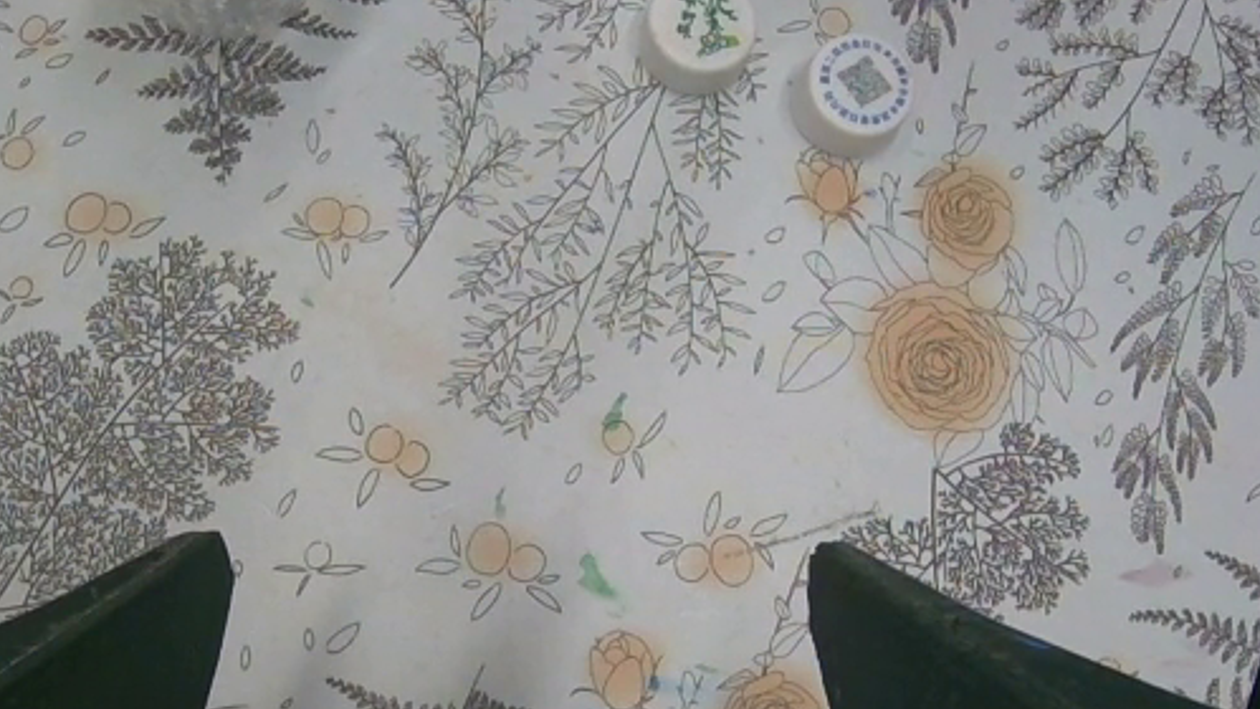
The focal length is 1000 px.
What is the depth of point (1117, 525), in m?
0.258
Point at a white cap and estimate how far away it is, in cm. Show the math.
Location: (699, 29)
Endpoints: (645, 16), (751, 52)
Size in the image = √((751 - 645)² + (52 - 16)²) = 112 px
True size ≈ 2.9 cm
Depth = focal length × true size / size in the image = 1000 × 2.9 / 112 = 25.9 cm
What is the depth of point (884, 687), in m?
0.117
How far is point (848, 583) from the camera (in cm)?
12.8
